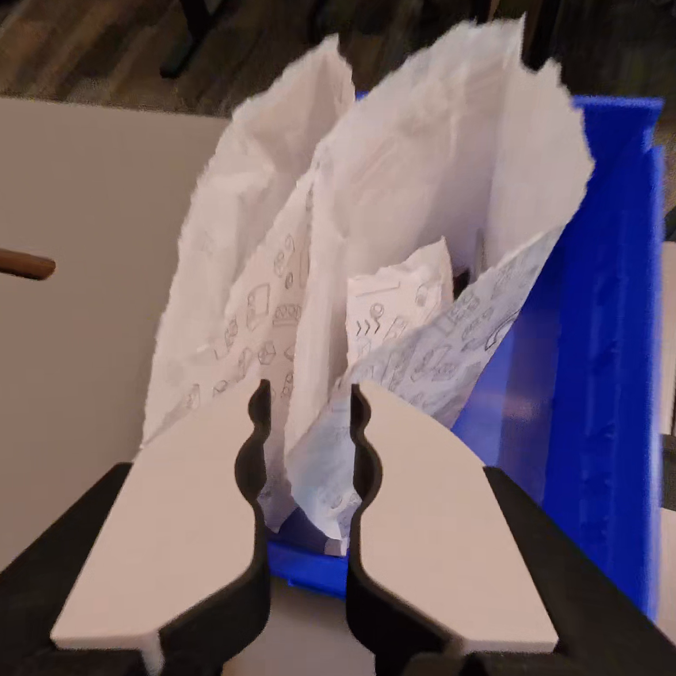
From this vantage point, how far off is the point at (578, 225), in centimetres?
roughly 35.2 cm
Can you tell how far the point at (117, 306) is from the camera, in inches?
roughly 12.7 in
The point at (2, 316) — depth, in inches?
roughly 12.9 in
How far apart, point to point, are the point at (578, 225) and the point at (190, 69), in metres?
roughly 1.920 m
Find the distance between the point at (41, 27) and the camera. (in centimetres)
roughly 219.9 cm
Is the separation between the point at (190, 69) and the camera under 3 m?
yes
